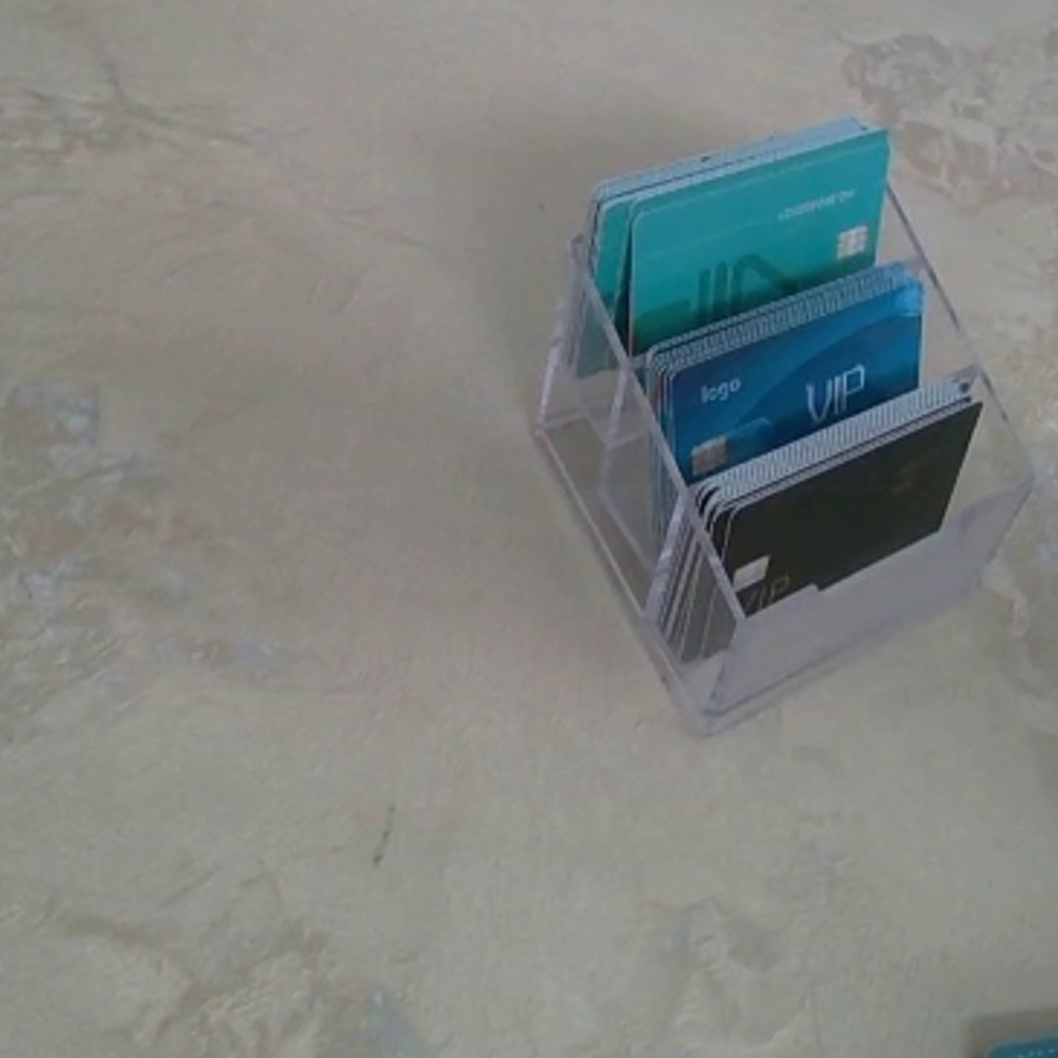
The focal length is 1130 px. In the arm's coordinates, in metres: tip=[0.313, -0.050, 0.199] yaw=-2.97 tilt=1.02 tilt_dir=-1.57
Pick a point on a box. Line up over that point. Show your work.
Box: pixel (833, 627)
Where the gripper would land: (296, 950)
Offset right in the picture ≈ 0.125 m
Offset up in the picture ≈ 0.075 m
Picture right, in the arm's axes = (cos(yaw), sin(yaw)) = (cos(-2.97), sin(-2.97)) = (-0.985, -0.171)
Picture up, in the arm's axes = (-sin(yaw), cos(yaw)) = (0.171, -0.985)
Move = offset right · picture right + offset up · picture up = 0.125 · (-0.985, -0.171) + 0.075 · (0.171, -0.985) = (-0.110, -0.095) m
New position = tip + move = (0.313, -0.050) + (-0.110, -0.095) = (0.203, -0.145) m
Distance to move = √((-0.110)² + (-0.095)²) = 0.145 m
Lined up before the move (within 0.02 m)? 0.145 ≥ 0.02, so no
